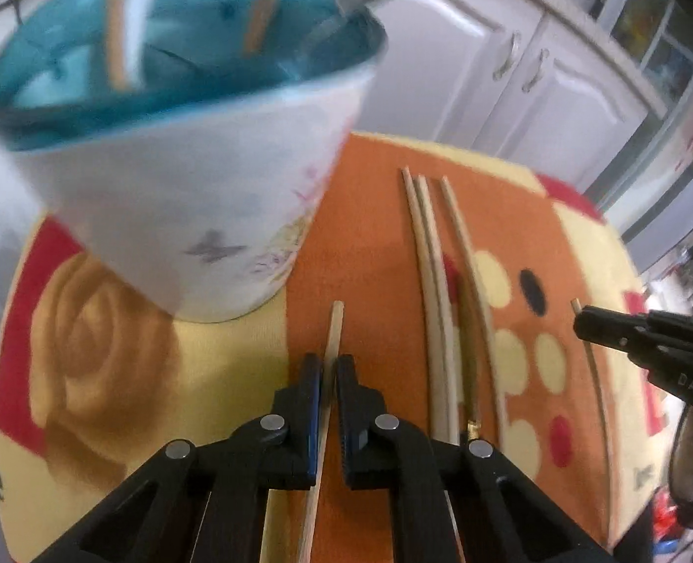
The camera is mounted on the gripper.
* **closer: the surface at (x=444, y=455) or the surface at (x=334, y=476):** the surface at (x=444, y=455)
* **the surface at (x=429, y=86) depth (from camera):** 43.9 cm
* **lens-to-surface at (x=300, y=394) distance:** 9.1 cm
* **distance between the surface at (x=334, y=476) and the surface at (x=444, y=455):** 6.3 cm
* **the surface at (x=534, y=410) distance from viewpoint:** 14.6 cm
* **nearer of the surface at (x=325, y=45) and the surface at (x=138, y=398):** the surface at (x=325, y=45)
